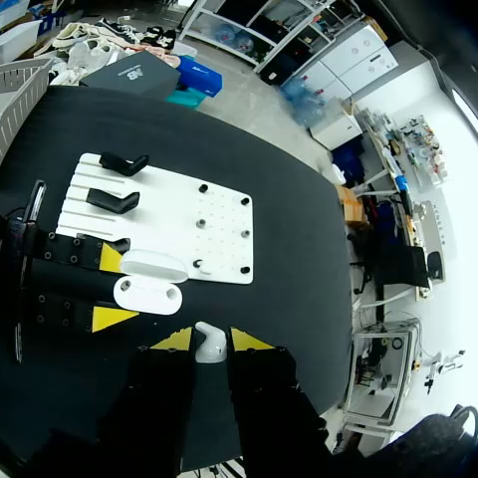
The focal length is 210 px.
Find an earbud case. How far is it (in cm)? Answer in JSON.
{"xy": [146, 292], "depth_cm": 14.0}
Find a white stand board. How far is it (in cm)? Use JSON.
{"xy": [218, 224], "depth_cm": 32.8}
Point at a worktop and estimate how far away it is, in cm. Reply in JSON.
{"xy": [288, 269], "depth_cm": 39.1}
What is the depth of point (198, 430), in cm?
24.3
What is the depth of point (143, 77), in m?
0.490
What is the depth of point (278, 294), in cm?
36.7
